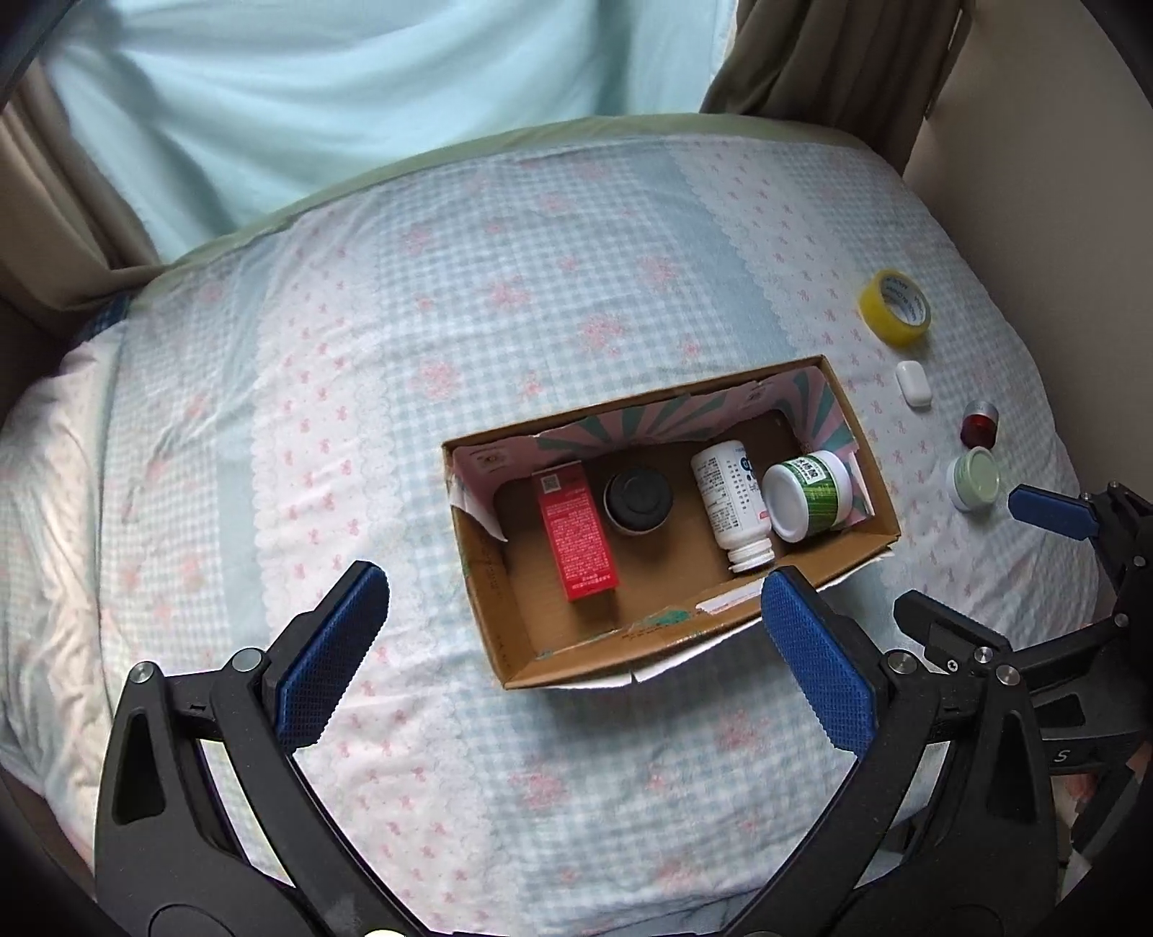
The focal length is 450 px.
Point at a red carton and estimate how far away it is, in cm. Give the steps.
Location: (578, 535)
Edges: (555, 470), (595, 594)
Apparent span = sqrt((595 - 555)^2 + (594 - 470)^2) = 130 px
Physical span: about 10.2 cm
Depth = focal length * physical span / apparent span = 450 * 10.2 / 130 = 35.3 cm
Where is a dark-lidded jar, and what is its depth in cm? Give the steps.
Location: (637, 499)
Edges: (607, 516), (669, 485)
Apparent span = sqrt((669 - 607)^2 + (516 - 485)^2) = 69 px
Physical span: about 5.5 cm
Depth = focal length * physical span / apparent span = 450 * 5.5 / 69 = 35.9 cm
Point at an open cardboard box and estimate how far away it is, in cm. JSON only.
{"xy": [874, 476], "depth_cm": 29.6}
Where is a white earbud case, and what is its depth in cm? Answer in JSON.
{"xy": [914, 384], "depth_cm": 40.9}
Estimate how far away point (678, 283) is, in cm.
46.3
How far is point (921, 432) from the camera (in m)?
0.406
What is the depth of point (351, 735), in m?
0.305
